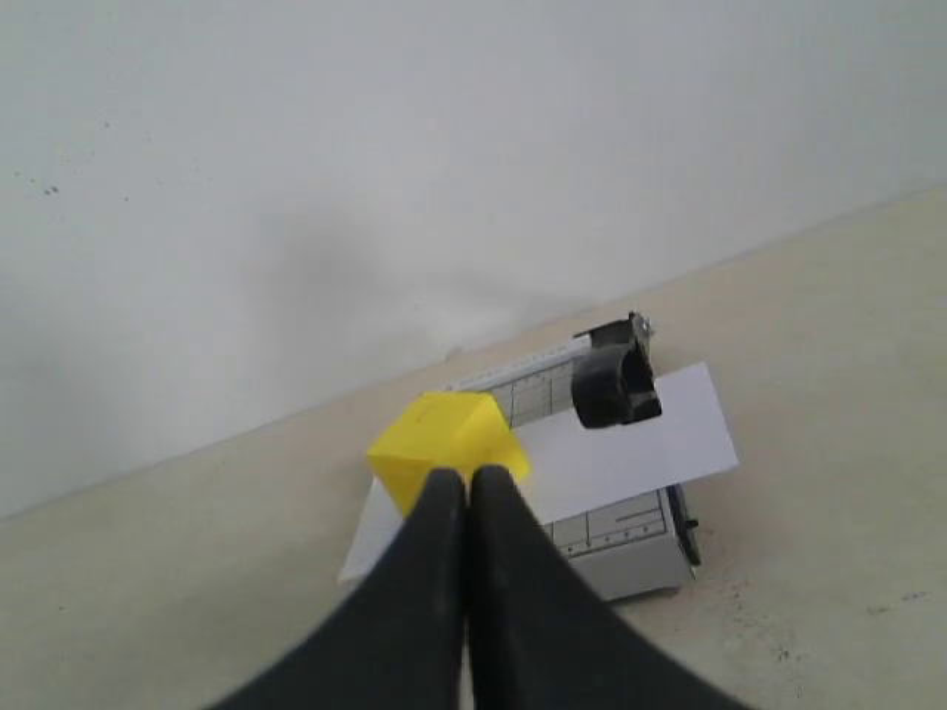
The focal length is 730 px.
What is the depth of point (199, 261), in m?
0.733
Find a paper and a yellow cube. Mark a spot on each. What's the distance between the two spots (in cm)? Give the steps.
Paper: pixel (586, 469), depth ≈ 42.9 cm
Yellow cube: pixel (455, 429), depth ≈ 41.3 cm
Gap across the image ≈ 8.1 cm
Depth gap = 42.9 − 41.3 = 1.6 cm
Total distance = √(gap across the image² + depth gap²) = √(8.1² + 1.6²) = 8.3 cm
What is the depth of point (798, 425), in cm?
44.1
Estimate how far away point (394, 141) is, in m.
0.652
